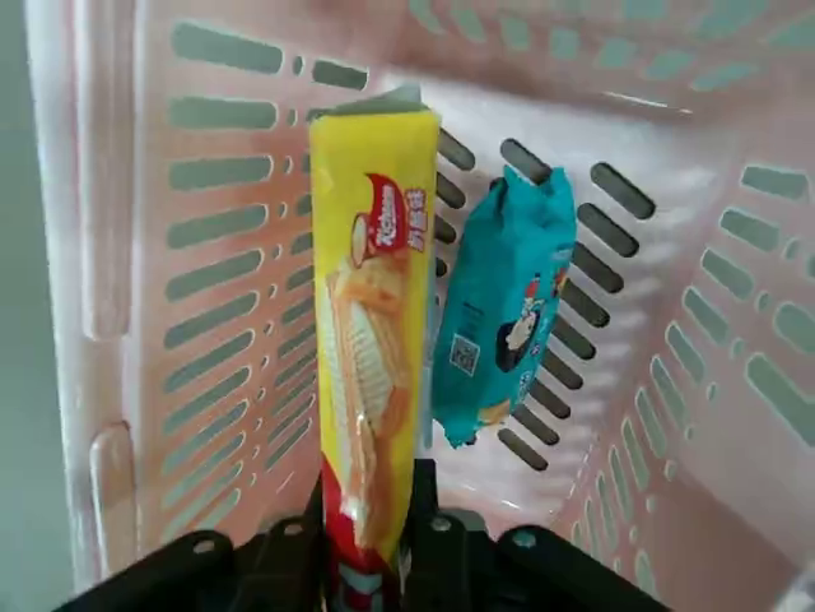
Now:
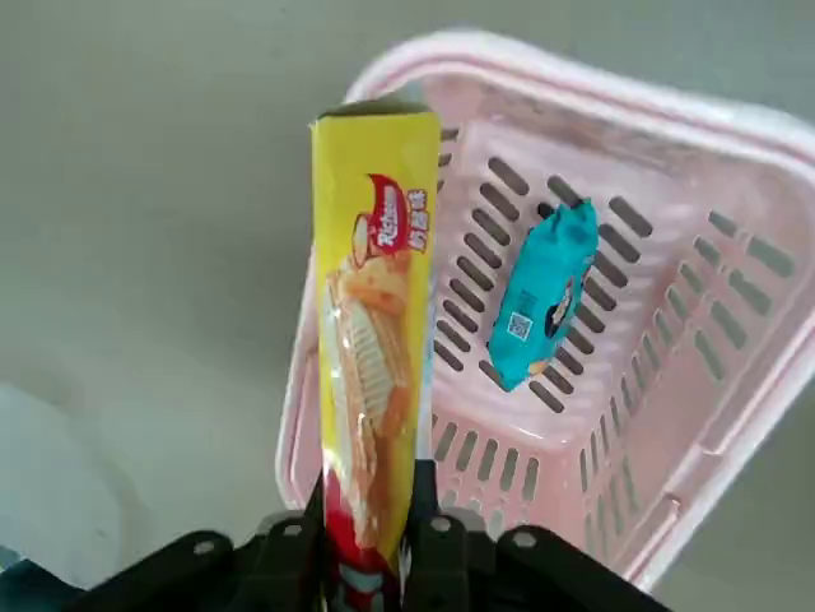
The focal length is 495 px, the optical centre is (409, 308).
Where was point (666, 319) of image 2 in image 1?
[688, 337]
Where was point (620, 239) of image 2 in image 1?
[609, 223]
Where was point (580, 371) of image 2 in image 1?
[565, 413]
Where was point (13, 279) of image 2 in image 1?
out of view
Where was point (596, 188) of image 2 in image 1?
[569, 152]
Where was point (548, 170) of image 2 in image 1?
[500, 132]
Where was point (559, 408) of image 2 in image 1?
[541, 465]
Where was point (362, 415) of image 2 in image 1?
moved
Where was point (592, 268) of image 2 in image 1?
[571, 267]
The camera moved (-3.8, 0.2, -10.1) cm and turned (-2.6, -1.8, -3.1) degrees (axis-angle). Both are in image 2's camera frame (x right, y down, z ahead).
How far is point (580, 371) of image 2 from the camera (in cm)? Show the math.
Same point in image 1: (565, 413)
Lens distortion: small
Without the rotation = (565, 413) rotated by (2.6, 1.8, 3.1) degrees = (575, 399)
Shift in y = 399 - 371 = 28 px
Pixels from centre = 399 - 308 = 91 px
Depth = (focal length × move down - pixels from centre × move ahead) / shift = (495 × 0.2 - 91 × (-10.1)) / 28 = (99 - (-919.1)) / 28 = 1018.1 / 28 = 36.4 cm
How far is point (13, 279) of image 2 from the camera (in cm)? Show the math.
Same point in image 1: out of view, so can't triangulate
Estimated depth ≈ 52.8 cm
